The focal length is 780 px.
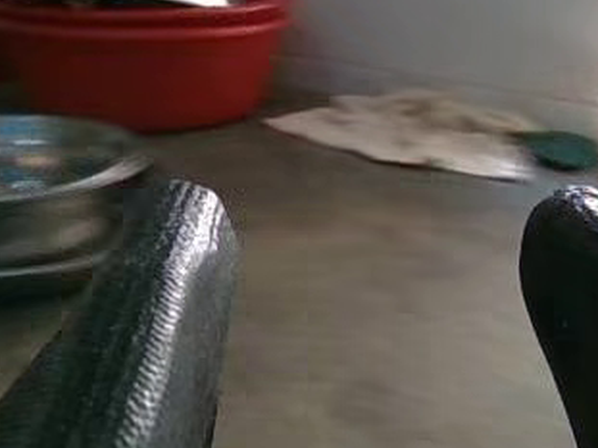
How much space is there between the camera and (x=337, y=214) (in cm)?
49.5

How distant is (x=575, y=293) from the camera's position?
0.087 meters

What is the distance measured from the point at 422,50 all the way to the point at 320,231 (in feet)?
1.183

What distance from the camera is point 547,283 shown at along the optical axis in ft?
0.313

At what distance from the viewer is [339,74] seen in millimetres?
817

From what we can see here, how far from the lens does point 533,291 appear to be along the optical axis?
0.328ft

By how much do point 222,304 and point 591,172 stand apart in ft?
1.837

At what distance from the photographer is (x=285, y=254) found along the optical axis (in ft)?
1.424

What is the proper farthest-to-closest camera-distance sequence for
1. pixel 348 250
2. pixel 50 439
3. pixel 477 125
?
pixel 477 125, pixel 348 250, pixel 50 439

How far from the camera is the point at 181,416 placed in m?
0.069

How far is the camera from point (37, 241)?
14.89 inches

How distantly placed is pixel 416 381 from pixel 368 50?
0.529m

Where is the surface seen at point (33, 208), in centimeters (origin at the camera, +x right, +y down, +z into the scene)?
(-12.4, -0.8, 36.7)

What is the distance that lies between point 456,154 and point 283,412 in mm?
366

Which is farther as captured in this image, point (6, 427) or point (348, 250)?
point (348, 250)

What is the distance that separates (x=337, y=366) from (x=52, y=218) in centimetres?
15.5

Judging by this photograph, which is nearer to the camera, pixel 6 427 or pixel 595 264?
pixel 6 427

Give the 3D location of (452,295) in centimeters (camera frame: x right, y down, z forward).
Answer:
(7.8, 3.5, 39.8)

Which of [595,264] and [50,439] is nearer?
[50,439]

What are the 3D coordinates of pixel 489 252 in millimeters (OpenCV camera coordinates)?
(109, 16, 450)

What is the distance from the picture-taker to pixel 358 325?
36.5cm

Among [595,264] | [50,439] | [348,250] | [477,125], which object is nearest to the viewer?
[50,439]

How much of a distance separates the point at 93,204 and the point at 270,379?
13.9 cm
